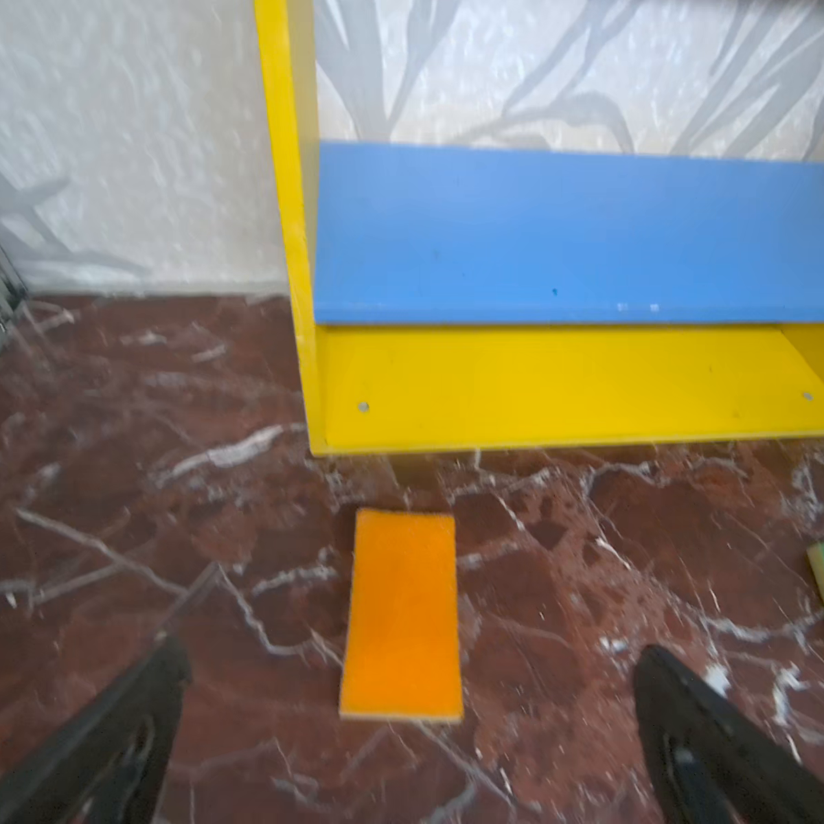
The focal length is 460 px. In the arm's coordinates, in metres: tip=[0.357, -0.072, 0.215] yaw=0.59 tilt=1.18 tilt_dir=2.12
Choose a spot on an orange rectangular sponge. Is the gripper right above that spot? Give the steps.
Orange rectangular sponge: pixel (402, 650)
Going straight down, the gripper lands at: (367, 773)
Offset right in the image ≈ 0.017 m
Offset up in the image ≈ 0.054 m
Image right, in the arm's axes = (cos(yaw), sin(yaw)) = (cos(0.59), sin(0.59)) = (0.831, 0.556)
Image up, in the arm's axes = (-sin(yaw), cos(yaw)) = (-0.556, 0.831)
Move = offset right × image right + offset up × image up = 0.017 × (0.831, 0.556) + 0.054 × (-0.556, 0.831) = (-0.016, 0.054) m
Goal = tip + move = (0.357, -0.072) + (-0.016, 0.054) = (0.341, -0.018) m
Length of the move = √((-0.016)² + 0.054²) = 0.056 m
Lined up (within 0.02 m)? 0.056 ≥ 0.02, so no
